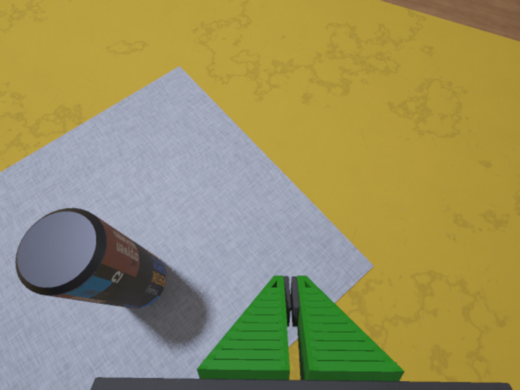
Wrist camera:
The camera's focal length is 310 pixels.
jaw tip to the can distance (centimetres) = 11.7
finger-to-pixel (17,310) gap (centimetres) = 29.5
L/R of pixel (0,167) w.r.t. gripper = left
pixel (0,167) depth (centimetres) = 35.9
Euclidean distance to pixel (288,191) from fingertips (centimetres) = 20.2
